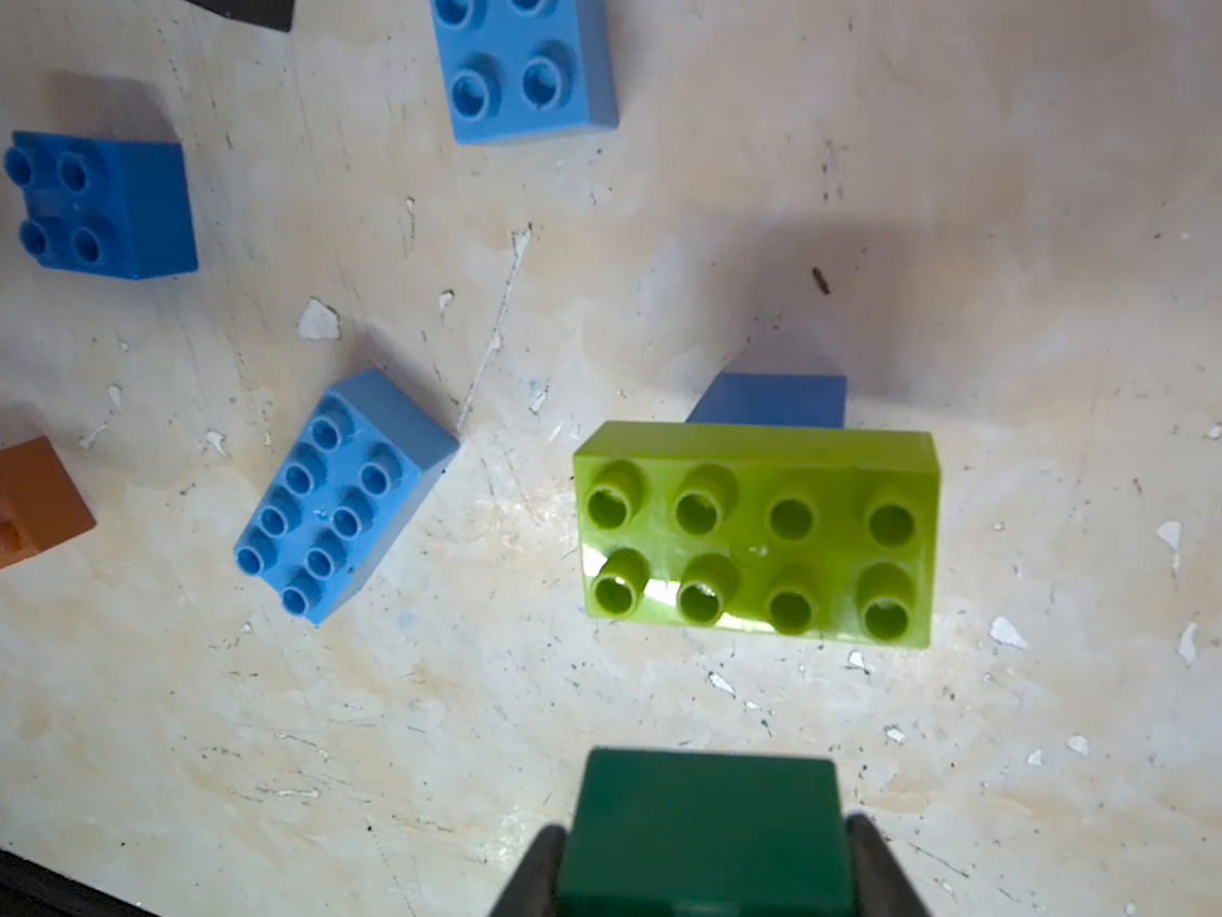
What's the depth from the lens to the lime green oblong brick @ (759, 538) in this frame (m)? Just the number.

0.127

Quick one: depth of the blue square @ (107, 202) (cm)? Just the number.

18.1

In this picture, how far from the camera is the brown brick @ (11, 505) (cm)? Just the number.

22.1

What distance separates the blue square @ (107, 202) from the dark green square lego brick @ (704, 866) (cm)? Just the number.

20.7

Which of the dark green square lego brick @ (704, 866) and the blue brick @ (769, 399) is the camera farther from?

blue brick

